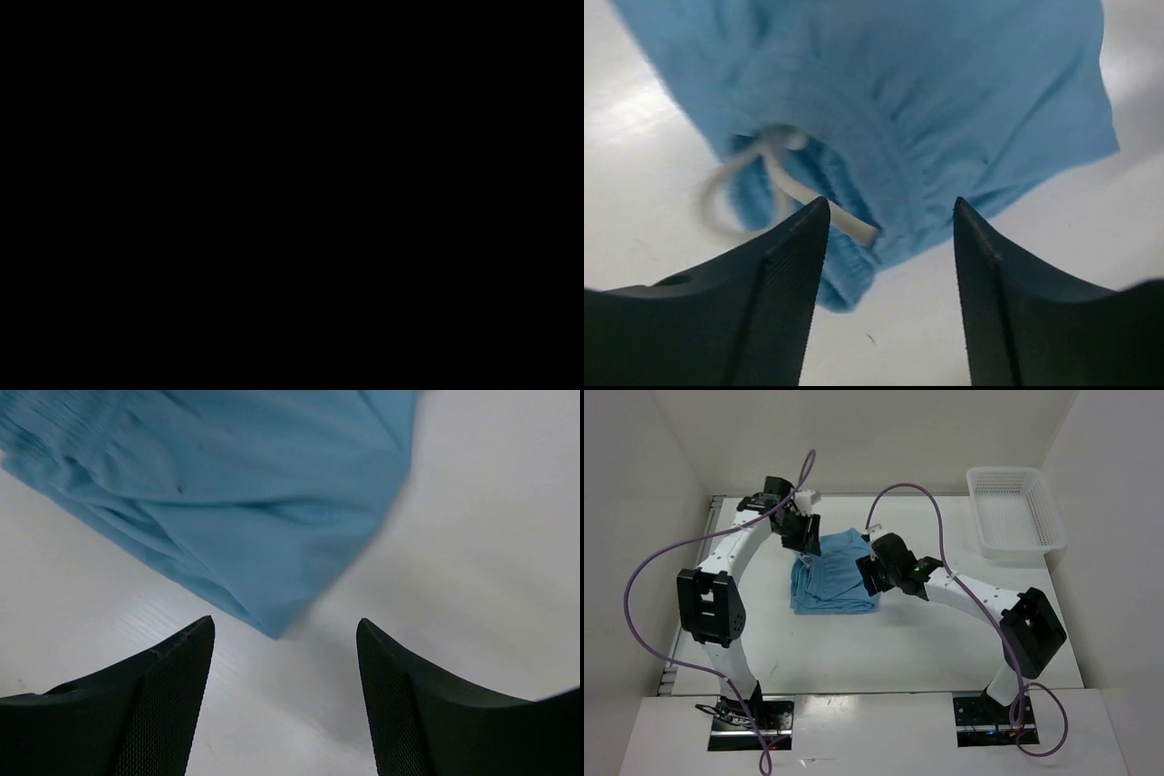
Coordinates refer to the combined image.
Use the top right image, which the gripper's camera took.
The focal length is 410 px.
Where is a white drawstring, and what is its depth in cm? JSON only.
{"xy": [770, 170], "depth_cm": 24.5}
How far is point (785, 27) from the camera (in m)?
0.235
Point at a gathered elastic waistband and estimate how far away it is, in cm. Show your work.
Position in the image: (874, 155)
Endpoints: (742, 70), (922, 194)
Size in the image = √((922 − 742)² + (194 − 70)²) = 219 px
True size ≈ 13.6 cm
Depth = focal length × true size / size in the image = 410 × 13.6 / 219 = 25.5 cm
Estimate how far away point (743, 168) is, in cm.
25.5
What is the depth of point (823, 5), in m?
0.235
